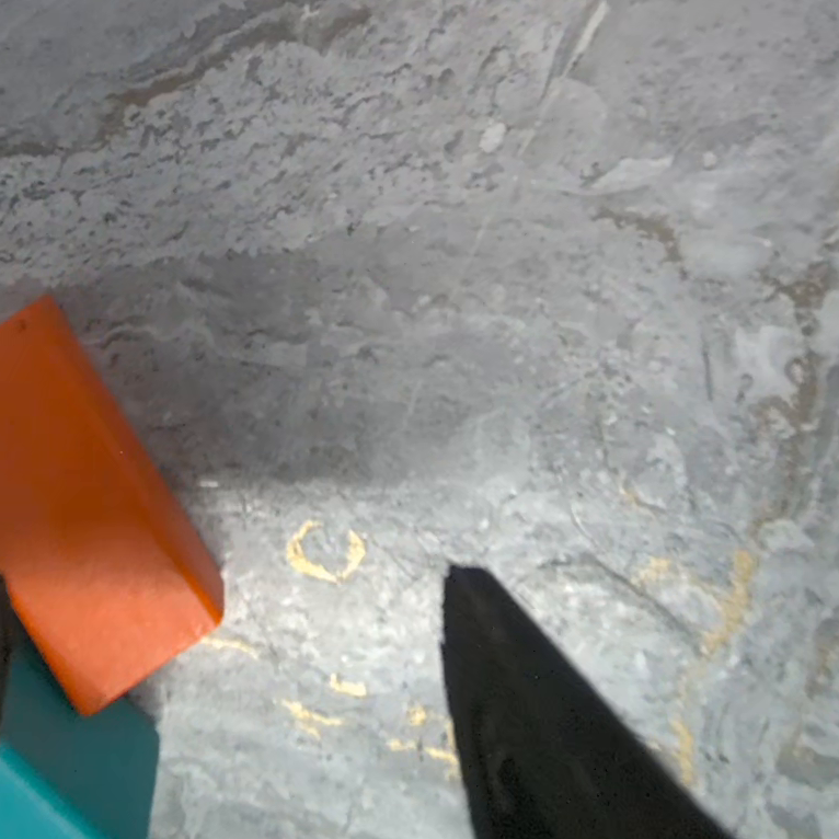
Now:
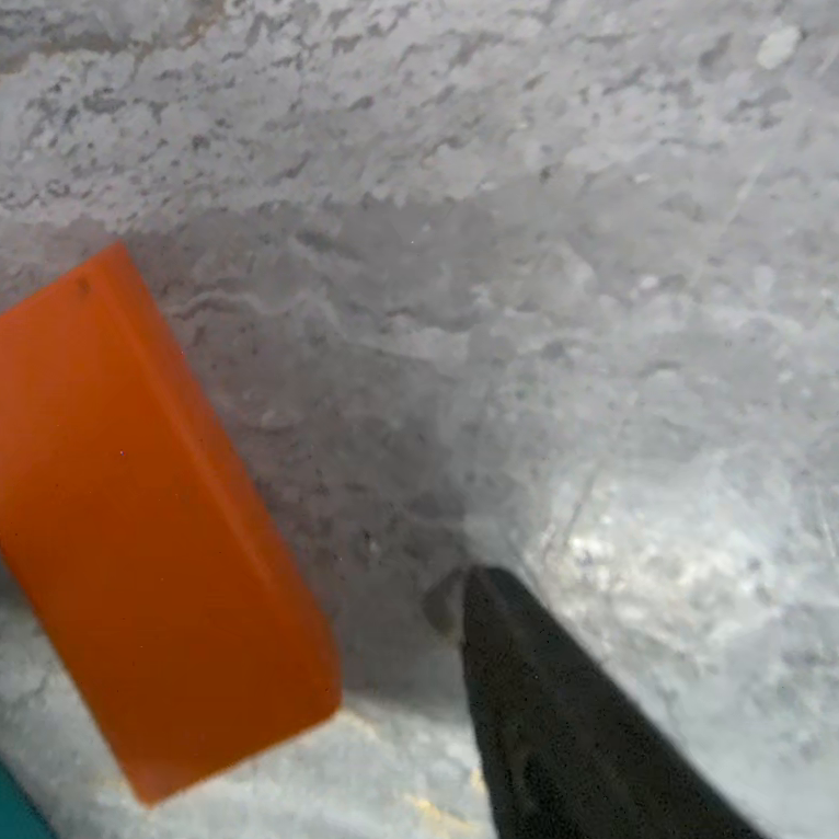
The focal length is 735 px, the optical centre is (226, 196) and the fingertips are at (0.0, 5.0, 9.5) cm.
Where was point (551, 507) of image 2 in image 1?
[371, 467]
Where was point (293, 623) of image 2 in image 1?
[193, 572]
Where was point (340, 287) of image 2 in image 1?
[214, 317]
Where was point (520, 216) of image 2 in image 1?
[336, 259]
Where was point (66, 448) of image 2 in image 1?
[18, 443]
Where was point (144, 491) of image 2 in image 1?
[78, 481]
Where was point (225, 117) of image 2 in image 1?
[126, 199]
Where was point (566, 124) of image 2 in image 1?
[361, 194]
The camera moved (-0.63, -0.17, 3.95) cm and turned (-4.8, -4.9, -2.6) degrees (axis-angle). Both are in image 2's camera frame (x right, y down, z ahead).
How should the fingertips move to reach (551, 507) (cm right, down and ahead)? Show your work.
Same point in image 1: (371, 467)
Lens distortion: small
Without the rotation = (371, 467) rotated by (4.8, 4.9, 2.6) degrees = (422, 411)
Disparity in x = 422 - 551 = -129 px
Pixels from centre = 422 - 226 = 196 px
Depth = (focal length * move right - pixels from centre * move ahead) / disparity = (735 * (-0.63) - 196 * 3.95) / (-129) = (-463.05 - 774.2) / (-129) = -1237.25 / (-129) = 9.6 cm
Right of the camera ≈ 4.3 cm
Down from the camera ≈ 3.8 cm
From the fingertips = (right, down, depth) - fingertips = (4.3, 3.8, 9.6) - (0.0, 5.0, 9.5) = (4.3, -1.2, 0.1) cm
Between the fingers? maybe
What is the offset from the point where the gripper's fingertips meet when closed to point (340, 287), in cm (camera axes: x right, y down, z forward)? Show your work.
Same point in image 1: (214, 317)
Lens distortion: small
Without the rotation = (214, 317) rotated by (4.8, 4.9, 2.6) degrees = (273, 255)
Disparity in x = 273 - 340 = -67 px
Pixels from centre = 273 - 226 = 47 px
Depth = (focal length * move right - pixels from centre * move ahead) / disparity = (735 * (-0.63) - 47 * 3.95) / (-67) = (-463.05 - 185.65) / (-67) = -648.7 / (-67) = 9.7 cm
Right of the camera = (x - centre x) * depth / focal length = (340 - 226) * 9.7 / 735 = 1.5 cm
Down from the camera = (y - centre y) * depth / focal length = (287 - 196) * 9.7 / 735 = 1.2 cm
From the fingertips = (right, down, depth) - fingertips = (1.5, 1.2, 9.7) - (0.0, 5.0, 9.5) = (1.5, -3.8, 0.2) cm
Between the fingers? no
